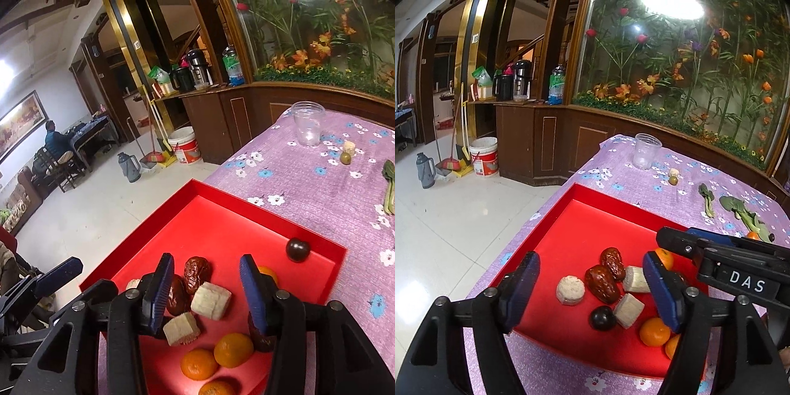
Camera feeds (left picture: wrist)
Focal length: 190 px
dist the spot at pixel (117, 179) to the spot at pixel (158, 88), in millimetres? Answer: about 1297 mm
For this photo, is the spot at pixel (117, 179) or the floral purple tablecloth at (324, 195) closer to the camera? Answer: the floral purple tablecloth at (324, 195)
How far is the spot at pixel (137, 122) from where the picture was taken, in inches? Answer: about 149.6 in
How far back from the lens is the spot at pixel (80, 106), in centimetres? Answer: about 356.7 cm
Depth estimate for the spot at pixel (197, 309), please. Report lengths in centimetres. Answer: about 15.2 cm
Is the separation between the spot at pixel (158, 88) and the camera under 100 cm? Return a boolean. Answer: false
